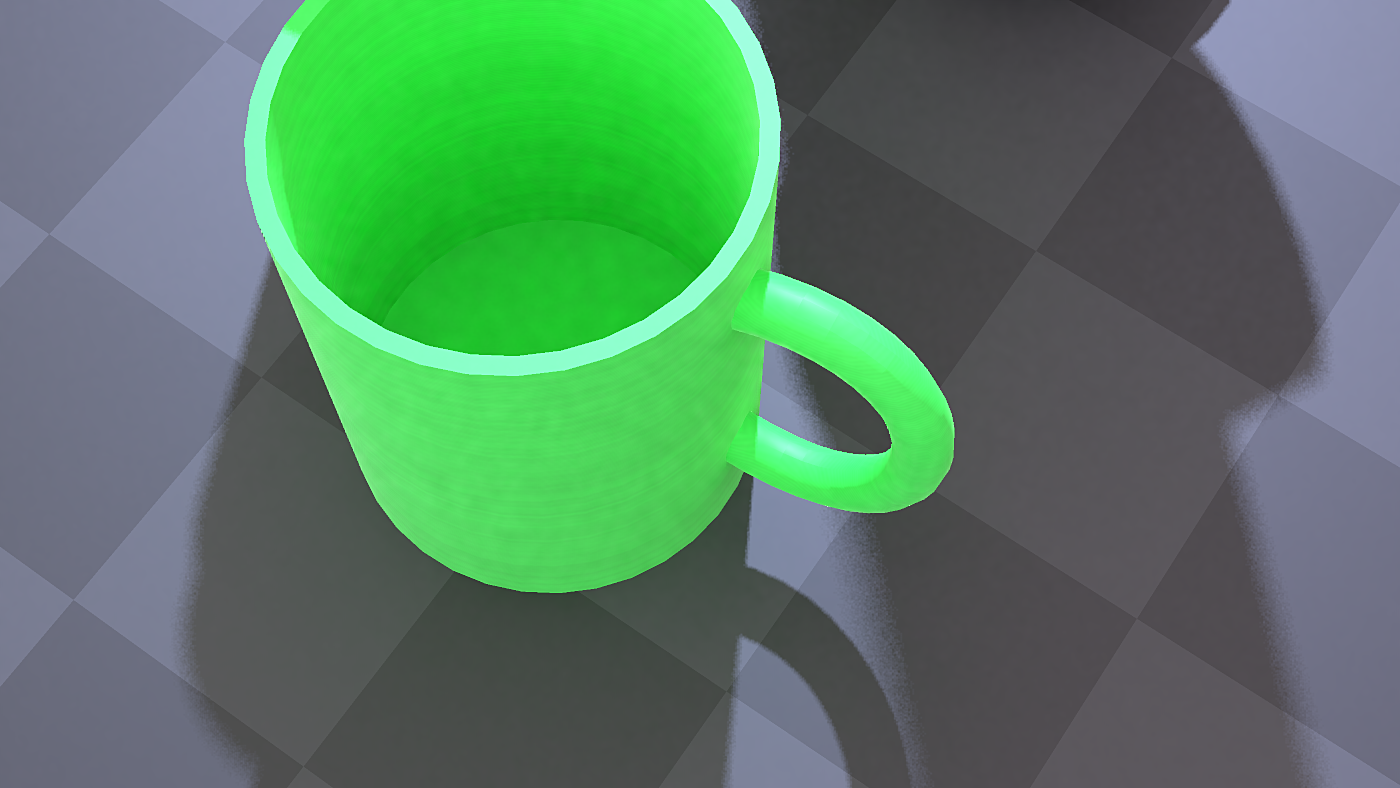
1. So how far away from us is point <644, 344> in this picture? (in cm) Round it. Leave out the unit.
29
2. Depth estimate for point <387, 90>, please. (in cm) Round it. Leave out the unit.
34
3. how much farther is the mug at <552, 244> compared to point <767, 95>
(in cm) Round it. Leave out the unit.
10
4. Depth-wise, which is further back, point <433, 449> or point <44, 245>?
point <44, 245>
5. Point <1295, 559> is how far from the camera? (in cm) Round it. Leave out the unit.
38
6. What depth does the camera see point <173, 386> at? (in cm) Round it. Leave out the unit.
39
